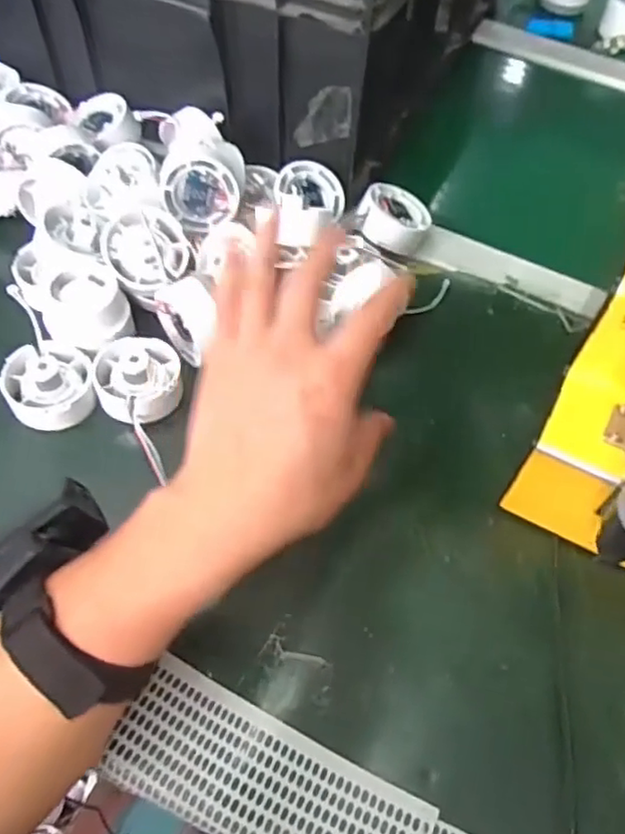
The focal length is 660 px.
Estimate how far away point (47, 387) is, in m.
0.41
